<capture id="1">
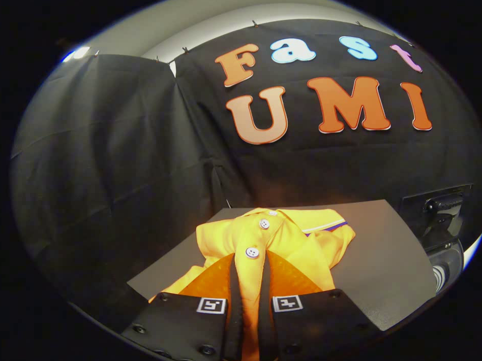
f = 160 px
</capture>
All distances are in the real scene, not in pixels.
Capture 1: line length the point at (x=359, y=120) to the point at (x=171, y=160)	91.1cm
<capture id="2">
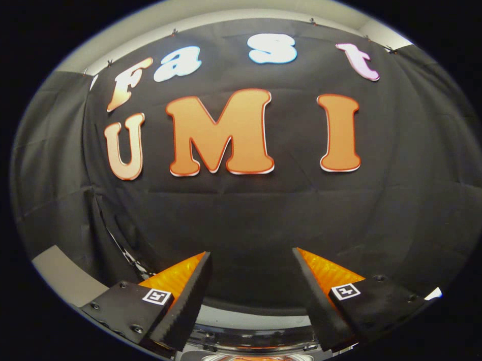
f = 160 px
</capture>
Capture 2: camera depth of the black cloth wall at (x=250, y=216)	55.0cm
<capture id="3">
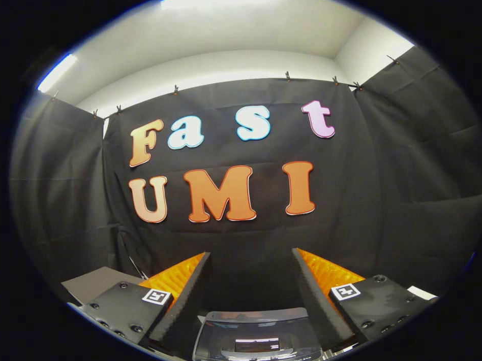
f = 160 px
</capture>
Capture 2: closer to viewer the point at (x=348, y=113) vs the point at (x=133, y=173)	The point at (x=348, y=113)
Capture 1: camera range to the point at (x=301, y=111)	66.0cm
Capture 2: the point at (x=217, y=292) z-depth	66.2cm
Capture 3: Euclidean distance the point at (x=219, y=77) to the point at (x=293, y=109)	87.0cm
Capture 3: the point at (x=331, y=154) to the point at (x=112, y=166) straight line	142.2cm
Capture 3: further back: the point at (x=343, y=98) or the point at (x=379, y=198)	The point at (x=343, y=98)
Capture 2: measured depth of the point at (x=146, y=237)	67.1cm
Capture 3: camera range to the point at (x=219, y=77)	120.6cm
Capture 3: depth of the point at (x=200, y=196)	83.6cm
